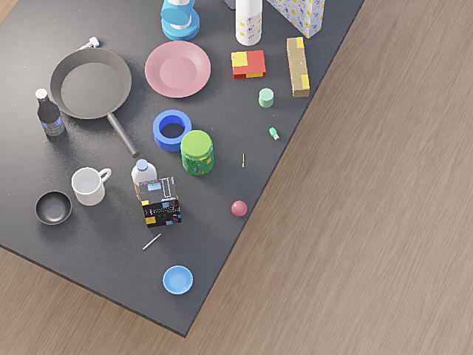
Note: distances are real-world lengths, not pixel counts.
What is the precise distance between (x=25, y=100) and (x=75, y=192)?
0.373m

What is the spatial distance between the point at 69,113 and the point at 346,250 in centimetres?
113.9

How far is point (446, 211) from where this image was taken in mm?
3385

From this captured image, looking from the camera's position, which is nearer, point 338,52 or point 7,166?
point 7,166

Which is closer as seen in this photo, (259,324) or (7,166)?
(7,166)

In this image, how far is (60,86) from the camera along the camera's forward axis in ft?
9.187

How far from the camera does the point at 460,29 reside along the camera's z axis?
3.701 meters

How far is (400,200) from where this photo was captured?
11.163ft

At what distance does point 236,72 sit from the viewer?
9.174ft

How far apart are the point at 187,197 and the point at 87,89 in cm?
45.7

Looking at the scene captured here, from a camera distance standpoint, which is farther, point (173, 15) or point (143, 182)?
point (173, 15)

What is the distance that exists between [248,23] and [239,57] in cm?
11.2

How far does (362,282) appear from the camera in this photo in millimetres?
3277

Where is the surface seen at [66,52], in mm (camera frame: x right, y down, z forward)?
(-513, -377, 2860)

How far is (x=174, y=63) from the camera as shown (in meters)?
2.836

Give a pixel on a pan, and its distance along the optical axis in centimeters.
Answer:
(92, 87), 280.4 centimeters

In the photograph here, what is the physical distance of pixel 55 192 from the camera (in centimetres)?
264.2

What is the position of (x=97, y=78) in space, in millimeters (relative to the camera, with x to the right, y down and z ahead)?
(-411, -295, 2817)
